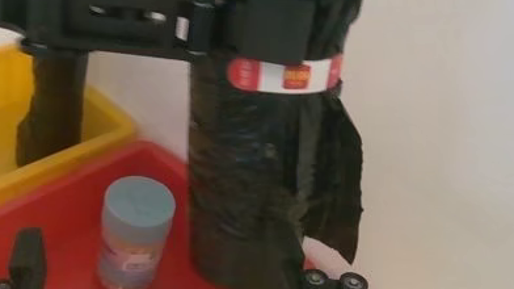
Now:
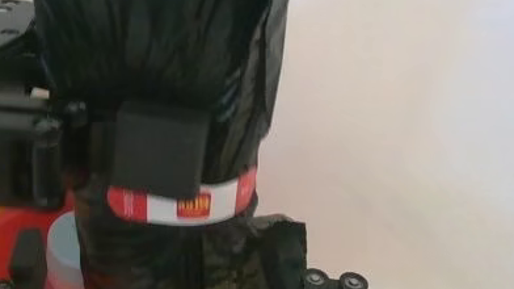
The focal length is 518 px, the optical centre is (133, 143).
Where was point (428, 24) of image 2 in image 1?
[464, 6]
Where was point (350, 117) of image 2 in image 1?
[390, 91]
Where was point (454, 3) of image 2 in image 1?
out of view
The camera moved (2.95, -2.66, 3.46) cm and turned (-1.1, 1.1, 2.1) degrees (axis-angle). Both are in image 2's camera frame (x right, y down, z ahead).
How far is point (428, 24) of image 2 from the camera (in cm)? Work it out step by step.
In image 1: (464, 6)
Lens distortion: small
With the camera's turn undone = (464, 6) rotated by (1.1, -1.1, -2.1) degrees = (447, -15)
Disparity in y = -15 - 24 = -39 px
Pixels from centre = -15 - 143 = -158 px
Depth = (focal length × move down - pixels from centre × move ahead) / disparity = (518 × (-2.66) - (-158) × 3.46) / (-39) = (-1377.88 - (-546.68)) / (-39) = -831.2 / (-39) = 21.3 cm
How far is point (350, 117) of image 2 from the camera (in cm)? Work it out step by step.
In image 1: (390, 91)
Lens distortion: small
With the camera's turn undone = (390, 91) rotated by (1.1, -1.1, -2.1) degrees = (376, 72)
Disparity in y = 72 - 117 = -45 px
Pixels from centre = 72 - 143 = -71 px
Depth = (focal length × move down - pixels from centre × move ahead) / disparity = (518 × (-2.66) - (-71) × 3.46) / (-45) = (-1377.88 - (-245.66)) / (-45) = -1132.22 / (-45) = 25.2 cm
